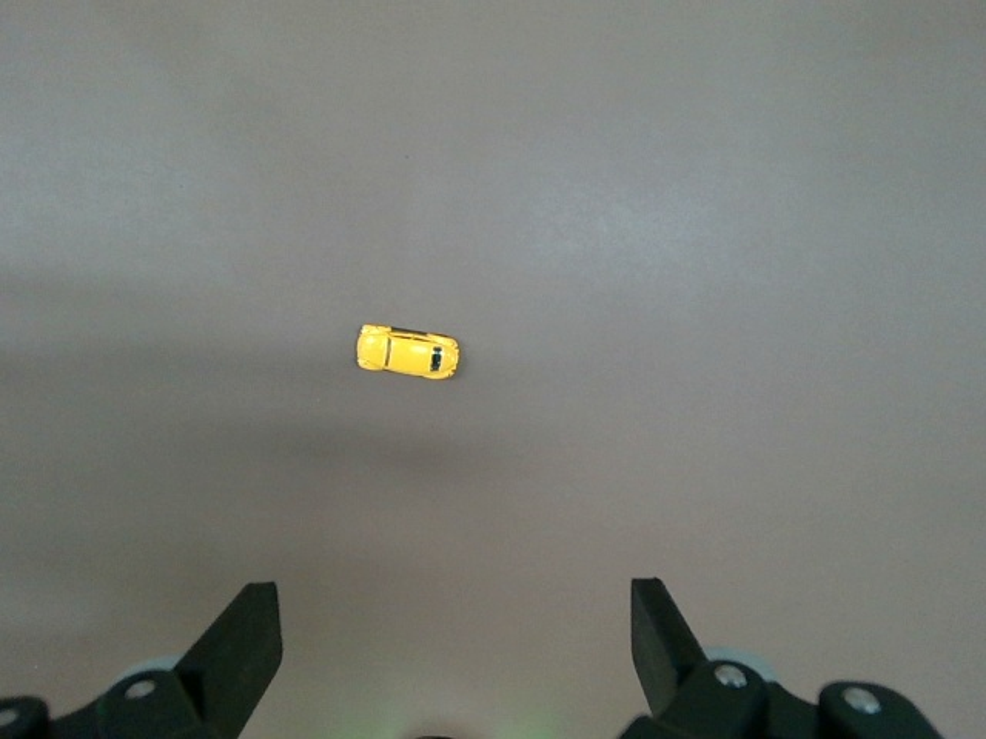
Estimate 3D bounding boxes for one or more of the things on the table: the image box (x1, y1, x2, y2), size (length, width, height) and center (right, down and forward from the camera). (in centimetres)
1. yellow toy car: [356, 325, 459, 380], [10.3, 4.5, 4.4], [-8.7, -1.9, 62.6] cm

